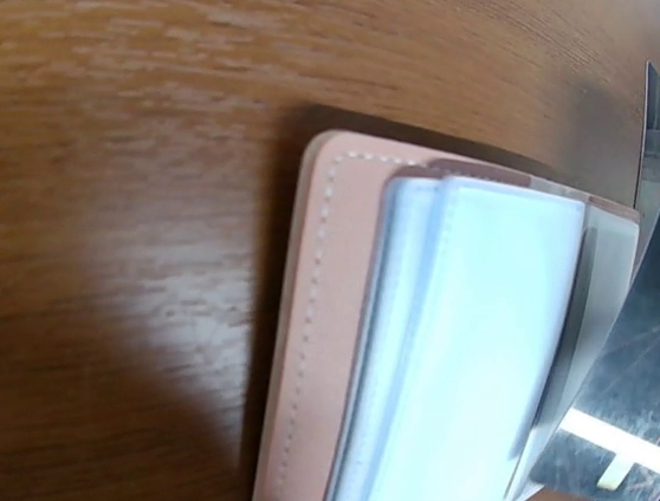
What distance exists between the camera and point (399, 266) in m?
0.075

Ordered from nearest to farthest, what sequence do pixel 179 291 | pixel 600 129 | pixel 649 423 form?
pixel 179 291 → pixel 649 423 → pixel 600 129

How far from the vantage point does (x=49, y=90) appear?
0.048 meters

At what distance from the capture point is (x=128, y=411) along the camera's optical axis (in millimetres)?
62

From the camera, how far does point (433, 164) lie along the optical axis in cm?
7.9

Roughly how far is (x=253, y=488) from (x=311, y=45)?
7.3 cm

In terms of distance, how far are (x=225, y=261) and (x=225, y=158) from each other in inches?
0.55

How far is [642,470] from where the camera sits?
0.103 m

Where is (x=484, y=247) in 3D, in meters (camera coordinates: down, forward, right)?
(-0.001, 0.085, 0.027)

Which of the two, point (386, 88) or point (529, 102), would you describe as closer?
point (386, 88)

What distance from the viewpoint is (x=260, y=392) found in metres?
0.075

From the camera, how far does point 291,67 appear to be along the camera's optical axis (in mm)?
66

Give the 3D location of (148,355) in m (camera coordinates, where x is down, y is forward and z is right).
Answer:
(0.014, 0.063, -0.024)

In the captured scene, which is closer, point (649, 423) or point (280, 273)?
point (280, 273)

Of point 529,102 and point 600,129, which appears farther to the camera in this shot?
point 600,129

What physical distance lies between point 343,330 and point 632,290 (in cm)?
7.1

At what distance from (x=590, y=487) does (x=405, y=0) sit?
121mm

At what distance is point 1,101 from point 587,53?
0.139 metres

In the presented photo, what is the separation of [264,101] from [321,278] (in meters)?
0.026

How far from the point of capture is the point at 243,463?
76mm

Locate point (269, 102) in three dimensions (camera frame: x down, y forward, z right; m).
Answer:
(-0.020, 0.065, -0.008)

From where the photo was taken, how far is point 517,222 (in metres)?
0.090

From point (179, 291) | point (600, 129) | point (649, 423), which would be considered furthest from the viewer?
point (600, 129)
